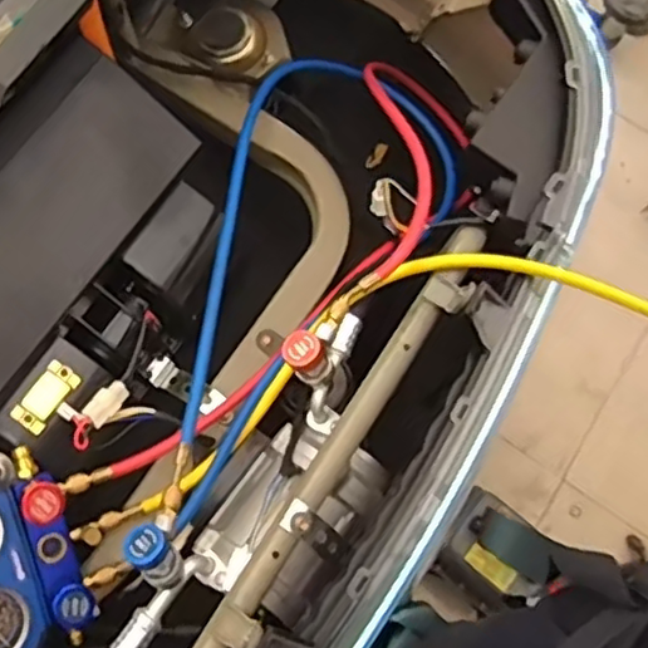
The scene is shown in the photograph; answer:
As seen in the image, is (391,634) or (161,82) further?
(161,82)

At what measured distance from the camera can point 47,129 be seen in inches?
24.48

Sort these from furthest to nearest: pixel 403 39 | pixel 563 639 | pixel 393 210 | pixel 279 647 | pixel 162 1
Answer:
pixel 403 39, pixel 162 1, pixel 393 210, pixel 279 647, pixel 563 639

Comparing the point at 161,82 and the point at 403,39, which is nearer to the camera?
the point at 161,82

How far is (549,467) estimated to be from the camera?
156.2 cm

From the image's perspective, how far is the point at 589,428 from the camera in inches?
62.79

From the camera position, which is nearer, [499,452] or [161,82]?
[161,82]

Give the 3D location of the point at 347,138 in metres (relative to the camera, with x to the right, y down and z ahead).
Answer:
(0.027, -0.248, 1.043)

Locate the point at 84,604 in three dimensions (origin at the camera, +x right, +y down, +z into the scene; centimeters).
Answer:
(-19.1, 22.4, 59.7)

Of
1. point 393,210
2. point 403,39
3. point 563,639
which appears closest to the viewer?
point 563,639

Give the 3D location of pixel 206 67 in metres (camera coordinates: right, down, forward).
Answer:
(-0.132, -0.285, 0.842)

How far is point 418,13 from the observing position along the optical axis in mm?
1105

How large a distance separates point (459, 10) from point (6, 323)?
67.6 cm

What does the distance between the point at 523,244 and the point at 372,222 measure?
173 mm

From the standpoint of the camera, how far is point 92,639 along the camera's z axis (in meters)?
0.65

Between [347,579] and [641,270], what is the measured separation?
55.90 inches

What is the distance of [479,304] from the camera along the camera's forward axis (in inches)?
25.81

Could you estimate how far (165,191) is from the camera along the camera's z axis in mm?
707

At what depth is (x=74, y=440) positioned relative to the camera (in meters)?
0.64

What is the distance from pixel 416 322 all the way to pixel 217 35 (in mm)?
462

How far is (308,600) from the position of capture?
0.66 metres

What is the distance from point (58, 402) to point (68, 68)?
0.965 ft

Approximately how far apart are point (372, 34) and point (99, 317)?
2.120ft
